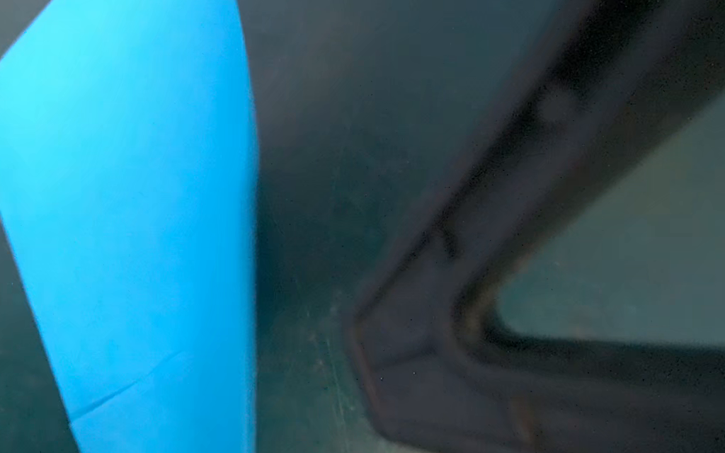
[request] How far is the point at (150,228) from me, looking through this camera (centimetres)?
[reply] about 12.5 centimeters
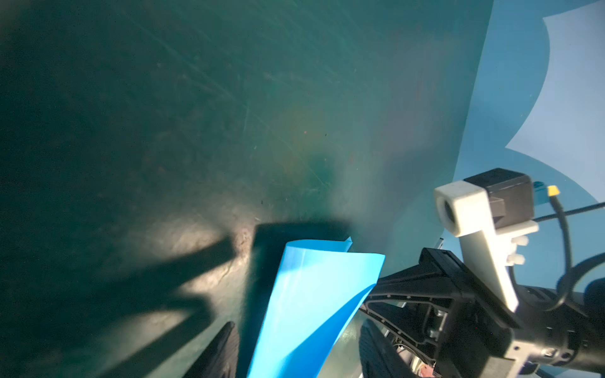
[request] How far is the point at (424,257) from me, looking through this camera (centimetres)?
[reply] about 21.0 centimeters
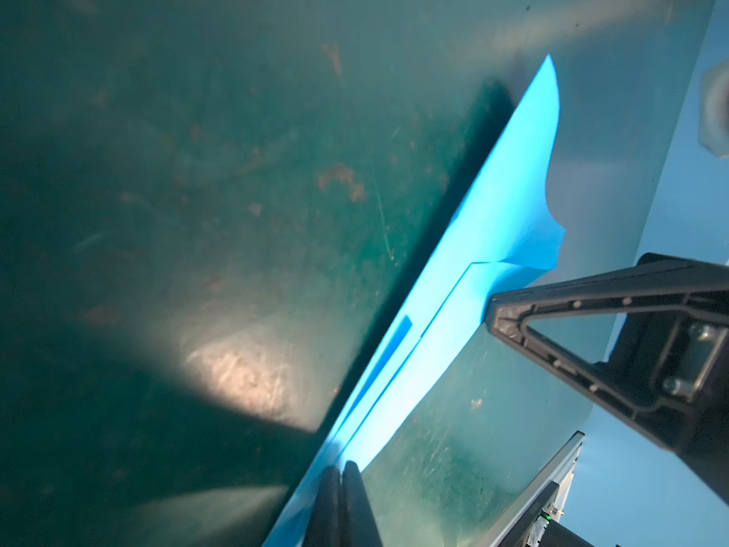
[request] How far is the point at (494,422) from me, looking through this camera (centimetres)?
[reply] about 19.8 centimeters
